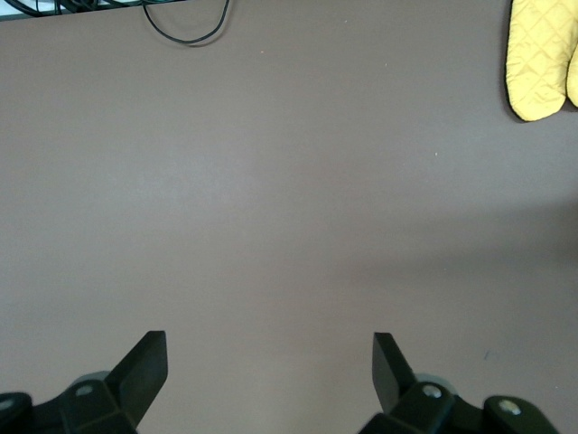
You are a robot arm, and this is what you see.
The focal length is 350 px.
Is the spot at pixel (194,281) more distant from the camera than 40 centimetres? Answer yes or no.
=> yes
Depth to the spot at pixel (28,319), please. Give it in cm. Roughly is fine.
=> 67 centimetres
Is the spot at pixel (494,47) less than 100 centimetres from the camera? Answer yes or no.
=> yes
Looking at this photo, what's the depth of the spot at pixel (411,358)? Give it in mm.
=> 641 millimetres
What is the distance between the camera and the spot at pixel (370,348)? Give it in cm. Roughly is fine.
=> 64 centimetres
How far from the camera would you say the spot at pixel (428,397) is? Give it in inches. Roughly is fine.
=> 4 inches
